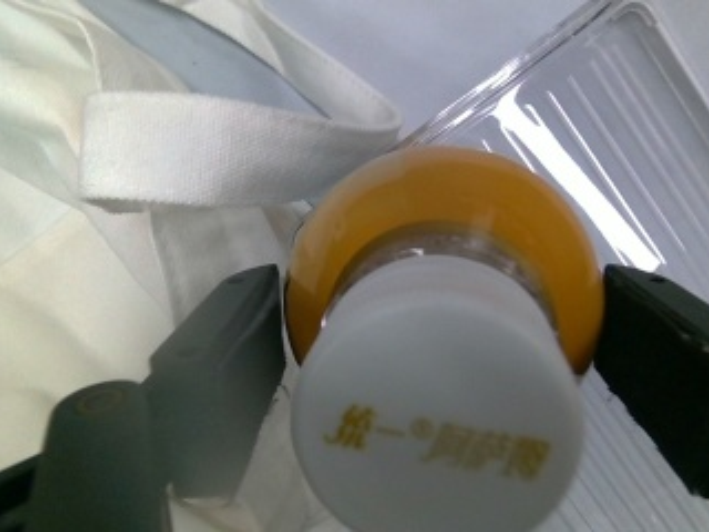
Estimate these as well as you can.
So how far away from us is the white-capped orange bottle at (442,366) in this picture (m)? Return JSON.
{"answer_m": 0.056}

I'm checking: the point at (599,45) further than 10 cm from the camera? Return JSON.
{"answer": true}

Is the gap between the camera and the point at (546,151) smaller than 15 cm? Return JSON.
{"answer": false}

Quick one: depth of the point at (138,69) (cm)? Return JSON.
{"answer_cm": 14.8}

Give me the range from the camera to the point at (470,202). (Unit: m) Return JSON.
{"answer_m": 0.078}

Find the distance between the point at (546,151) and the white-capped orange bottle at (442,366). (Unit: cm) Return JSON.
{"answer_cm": 16.9}

